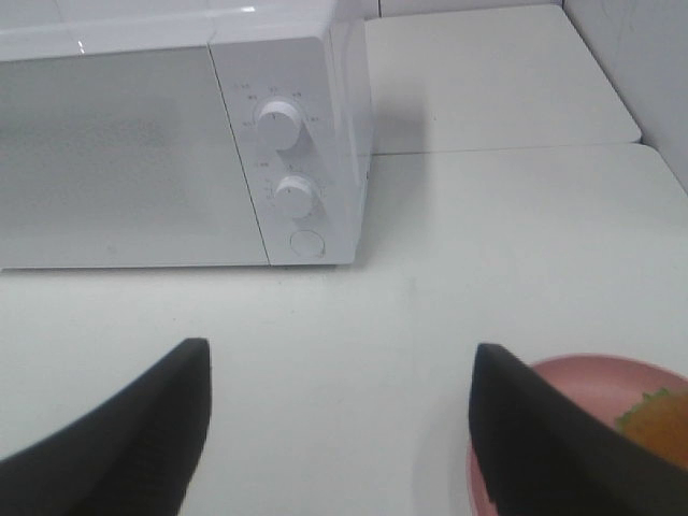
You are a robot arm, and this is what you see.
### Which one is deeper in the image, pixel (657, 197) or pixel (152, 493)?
pixel (657, 197)

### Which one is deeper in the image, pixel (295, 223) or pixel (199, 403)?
pixel (295, 223)

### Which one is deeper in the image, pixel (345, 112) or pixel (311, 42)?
pixel (345, 112)

